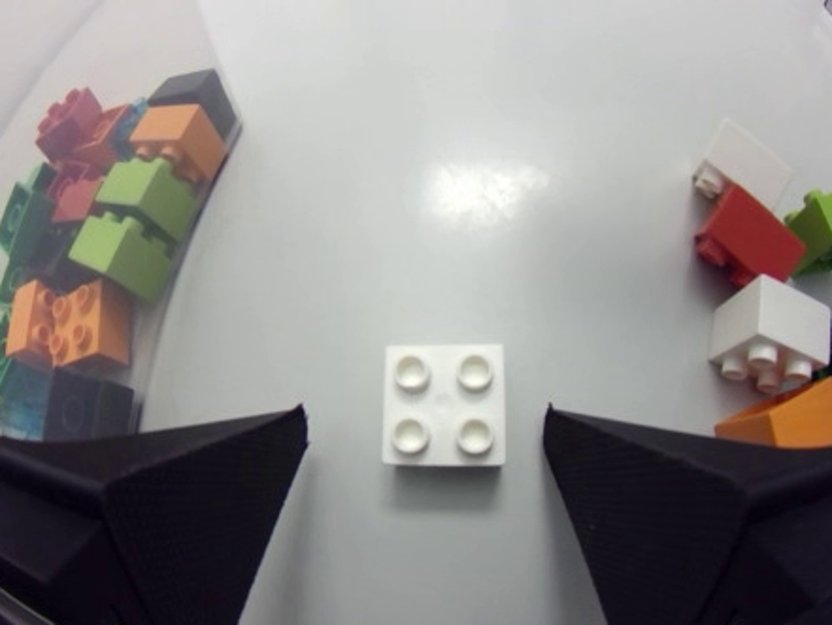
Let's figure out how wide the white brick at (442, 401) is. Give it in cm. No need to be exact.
3 centimeters
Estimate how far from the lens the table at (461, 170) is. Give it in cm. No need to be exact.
15 centimeters
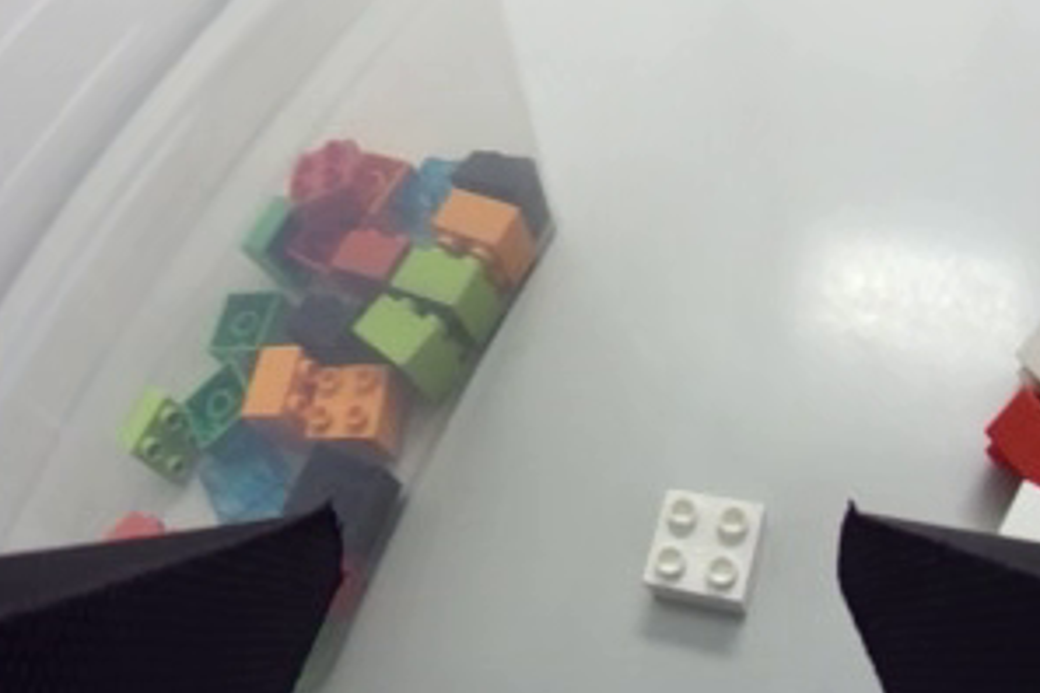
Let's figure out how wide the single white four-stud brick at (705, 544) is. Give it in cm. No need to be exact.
3 centimeters
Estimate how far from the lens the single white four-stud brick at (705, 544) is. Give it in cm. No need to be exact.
23 centimeters
